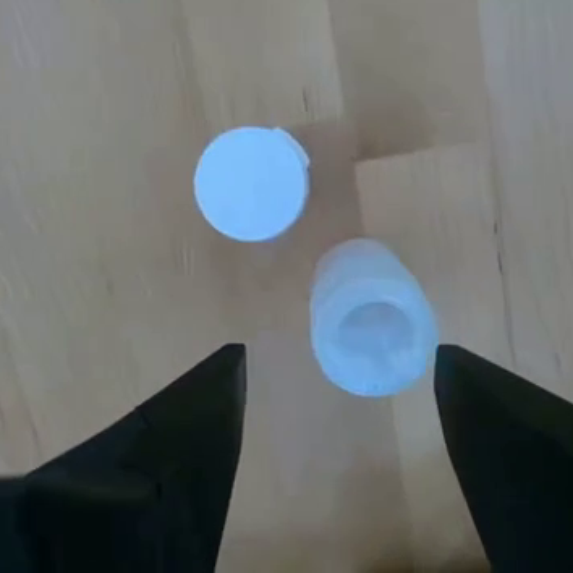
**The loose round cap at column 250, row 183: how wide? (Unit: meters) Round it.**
Approximately 0.03 m

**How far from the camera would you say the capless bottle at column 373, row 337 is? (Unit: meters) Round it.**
Approximately 0.13 m

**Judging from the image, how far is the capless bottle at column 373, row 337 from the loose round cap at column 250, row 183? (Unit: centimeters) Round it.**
Approximately 5 cm

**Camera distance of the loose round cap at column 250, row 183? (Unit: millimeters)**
Approximately 120 mm

